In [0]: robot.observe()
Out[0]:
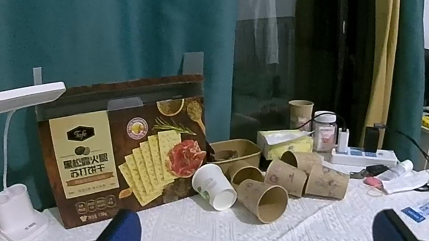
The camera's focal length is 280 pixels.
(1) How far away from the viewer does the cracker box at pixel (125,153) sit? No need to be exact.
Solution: 469 millimeters
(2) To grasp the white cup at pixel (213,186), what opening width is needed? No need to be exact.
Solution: 64 millimeters
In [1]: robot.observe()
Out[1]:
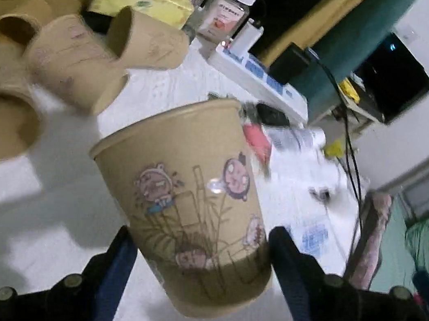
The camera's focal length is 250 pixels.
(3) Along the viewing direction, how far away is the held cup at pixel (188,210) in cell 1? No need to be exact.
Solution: 88 millimeters
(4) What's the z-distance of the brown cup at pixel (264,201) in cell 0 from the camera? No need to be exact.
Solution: 523 millimeters
